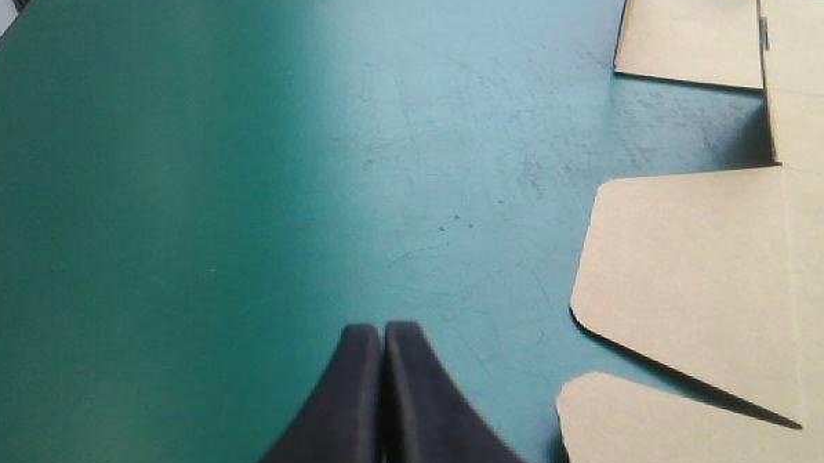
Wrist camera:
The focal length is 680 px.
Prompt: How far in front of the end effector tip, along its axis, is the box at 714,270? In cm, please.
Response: 21.6 centimetres.

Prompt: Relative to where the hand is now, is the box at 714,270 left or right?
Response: Right.

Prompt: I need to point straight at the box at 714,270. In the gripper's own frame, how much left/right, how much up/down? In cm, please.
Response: 17.5 centimetres right, 9.1 centimetres down.

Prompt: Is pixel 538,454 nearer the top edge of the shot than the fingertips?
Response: No.

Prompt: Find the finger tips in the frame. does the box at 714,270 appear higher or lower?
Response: Higher.

